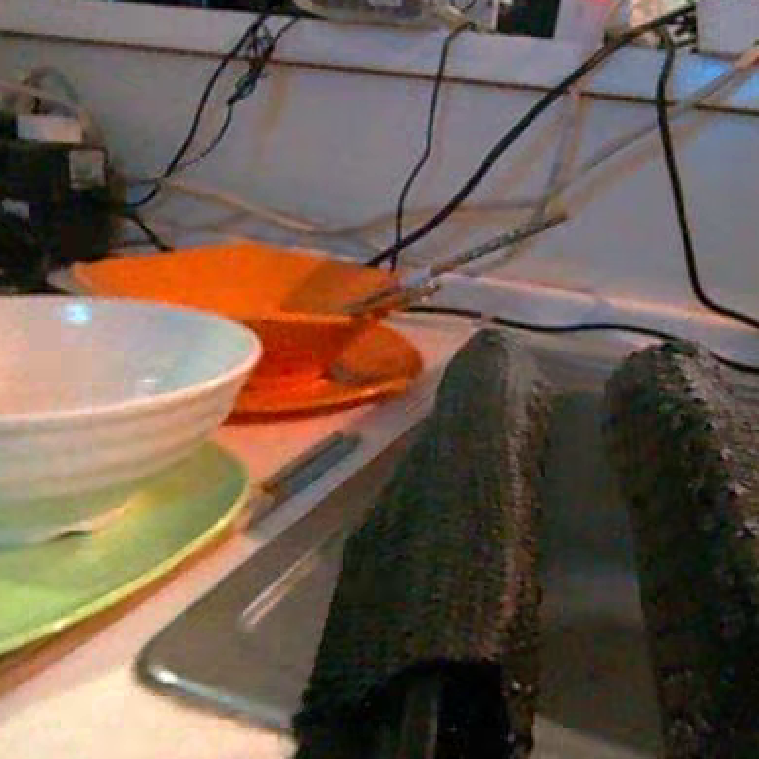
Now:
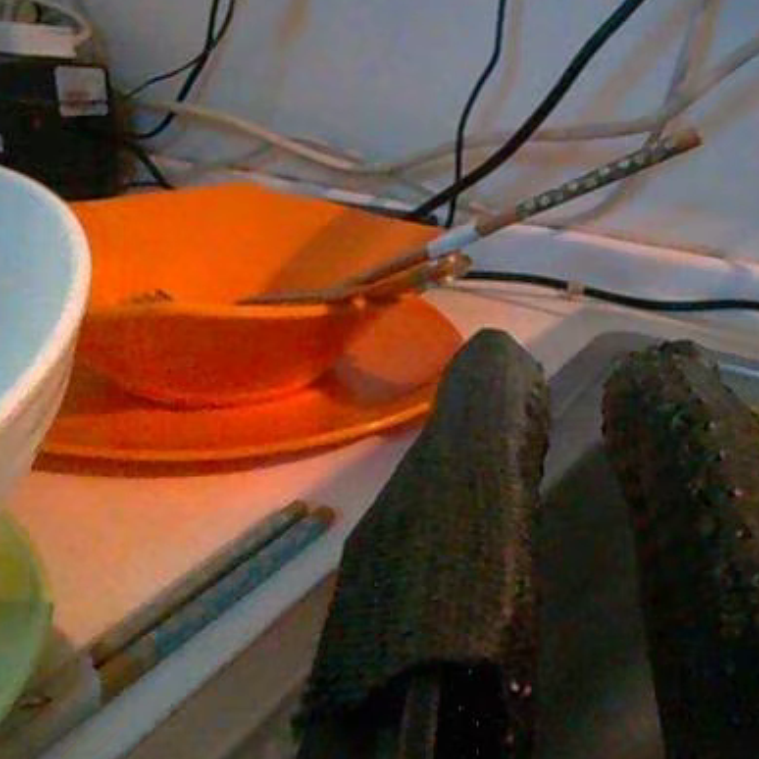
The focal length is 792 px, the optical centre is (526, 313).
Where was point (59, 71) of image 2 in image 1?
[72, 154]
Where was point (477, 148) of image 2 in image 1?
[412, 216]
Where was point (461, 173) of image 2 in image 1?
[401, 235]
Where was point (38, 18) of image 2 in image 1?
[36, 108]
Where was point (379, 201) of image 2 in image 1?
[334, 255]
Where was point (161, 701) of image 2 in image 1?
[295, 514]
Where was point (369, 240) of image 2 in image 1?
[347, 280]
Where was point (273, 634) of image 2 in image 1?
[343, 490]
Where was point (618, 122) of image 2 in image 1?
[515, 199]
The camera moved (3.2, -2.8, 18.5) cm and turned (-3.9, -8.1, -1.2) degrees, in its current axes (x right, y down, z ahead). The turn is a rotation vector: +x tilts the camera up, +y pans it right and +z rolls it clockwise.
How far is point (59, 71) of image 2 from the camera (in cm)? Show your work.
Match in image 1: (72, 154)
Lens distortion: small
With the camera's turn undone = (72, 154) rotated by (3.9, 8.1, 1.2) degrees = (208, 102)
Shift in x = 208 − 59 = 149 px
Pixels from centre = 208 − 526 = -318 px
Depth = (focal length × move right − pixels from centre × move ahead) ÷ shift = (792 × 3.2 − (-318) × 18.5) ÷ 149 = (2534.4 − (-5883)) ÷ 149 = 8417.4 ÷ 149 = 56.5 cm
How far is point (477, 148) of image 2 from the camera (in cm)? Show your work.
Match in image 1: (412, 216)
Lens distortion: small
With the camera's turn undone = (412, 216) rotated by (3.9, 8.1, 1.2) degrees = (527, 161)
Shift in x = 527 − 477 = 50 px
Pixels from centre = 527 − 526 = 1 px
Depth = (focal length × move right − pixels from centre × move ahead) ÷ shift = (792 × 3.2 − 1 × 18.5) ÷ 50 = (2534.4 − 18.5) ÷ 50 = 2515.9 ÷ 50 = 50.3 cm
